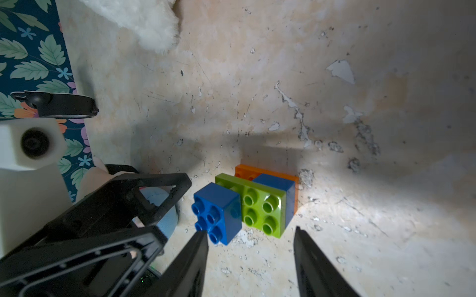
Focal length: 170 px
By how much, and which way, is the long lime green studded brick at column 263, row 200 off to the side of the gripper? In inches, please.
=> Right: 0.5 in
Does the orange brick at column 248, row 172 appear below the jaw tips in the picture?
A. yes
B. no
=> B
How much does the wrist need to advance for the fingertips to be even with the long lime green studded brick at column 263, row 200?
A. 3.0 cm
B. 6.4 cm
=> A
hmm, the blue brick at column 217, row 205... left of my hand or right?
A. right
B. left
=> B
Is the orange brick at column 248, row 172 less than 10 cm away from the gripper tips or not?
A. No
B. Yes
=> B
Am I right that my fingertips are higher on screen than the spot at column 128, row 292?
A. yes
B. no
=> A
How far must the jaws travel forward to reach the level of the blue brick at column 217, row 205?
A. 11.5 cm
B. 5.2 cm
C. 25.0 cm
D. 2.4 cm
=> D
